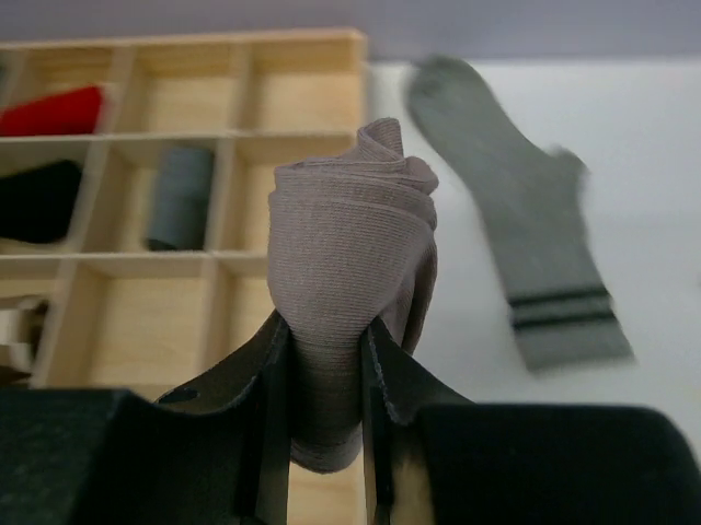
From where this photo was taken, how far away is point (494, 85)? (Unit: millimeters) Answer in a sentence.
Measured from the camera, point (494, 85) is 416 mm away.
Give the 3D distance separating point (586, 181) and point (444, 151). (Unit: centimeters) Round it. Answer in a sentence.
The real-world distance between point (586, 181) and point (444, 151) is approximately 13 cm.
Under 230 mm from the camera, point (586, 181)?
nope
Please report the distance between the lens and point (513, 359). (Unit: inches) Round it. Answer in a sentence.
The z-distance from the camera to point (513, 359) is 13 in.
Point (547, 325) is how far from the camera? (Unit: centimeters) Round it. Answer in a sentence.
Point (547, 325) sits 32 cm from the camera.
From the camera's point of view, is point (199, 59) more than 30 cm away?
yep
